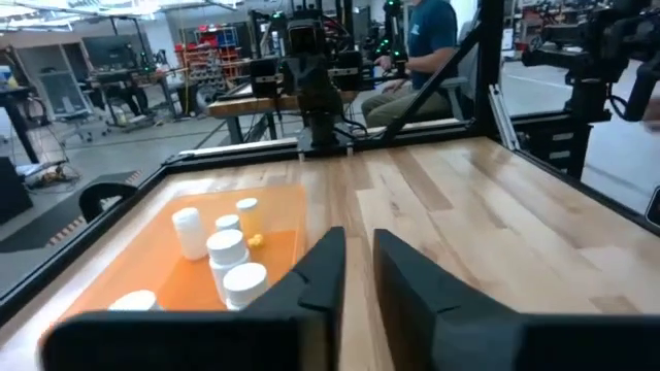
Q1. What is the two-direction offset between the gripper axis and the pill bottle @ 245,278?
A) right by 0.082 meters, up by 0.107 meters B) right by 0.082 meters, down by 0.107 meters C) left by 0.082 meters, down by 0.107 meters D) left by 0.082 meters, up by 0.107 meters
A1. C

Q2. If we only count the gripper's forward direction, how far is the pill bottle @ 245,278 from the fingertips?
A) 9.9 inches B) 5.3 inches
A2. B

